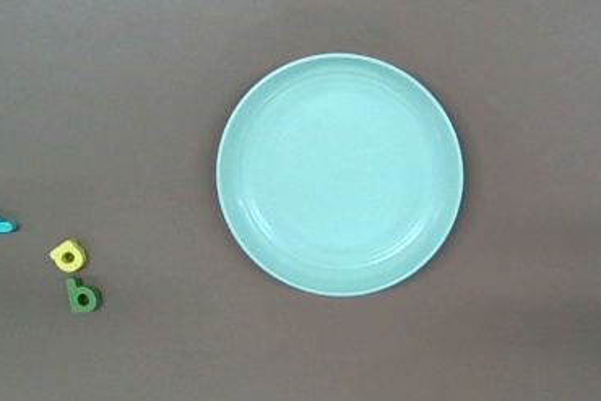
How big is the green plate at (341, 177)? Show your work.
Physical size ≈ 19.9 cm
Opposite edges: (216, 175), (463, 175)
Apparent size = 463 − 216 = 247 px
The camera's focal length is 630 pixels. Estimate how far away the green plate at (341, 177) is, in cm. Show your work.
Depth = focal length × physical size ÷ apparent size = 630 × 19.9 ÷ 247 = 50.8 cm
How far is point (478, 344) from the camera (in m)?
0.563
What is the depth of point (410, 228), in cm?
53.2
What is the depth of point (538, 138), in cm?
52.3
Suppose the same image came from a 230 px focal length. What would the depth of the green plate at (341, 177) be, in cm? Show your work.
Depth = focal length × physical size ÷ apparent size = 230 × 19.9 ÷ 247 = 18.5 cm
